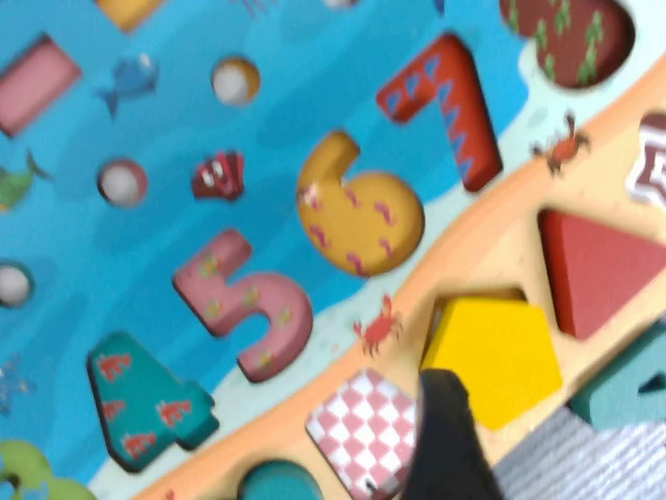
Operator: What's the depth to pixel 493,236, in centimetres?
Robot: 16.8 cm.
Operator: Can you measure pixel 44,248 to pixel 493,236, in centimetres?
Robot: 11.5 cm.
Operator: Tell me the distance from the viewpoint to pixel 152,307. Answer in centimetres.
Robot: 16.3 cm.
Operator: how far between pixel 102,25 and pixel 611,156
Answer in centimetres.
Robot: 13.4 cm.
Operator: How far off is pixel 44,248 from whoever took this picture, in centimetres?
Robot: 16.0 cm.
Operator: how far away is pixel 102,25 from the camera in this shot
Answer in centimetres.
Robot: 15.6 cm.
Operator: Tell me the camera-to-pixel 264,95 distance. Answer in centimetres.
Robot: 16.0 cm.
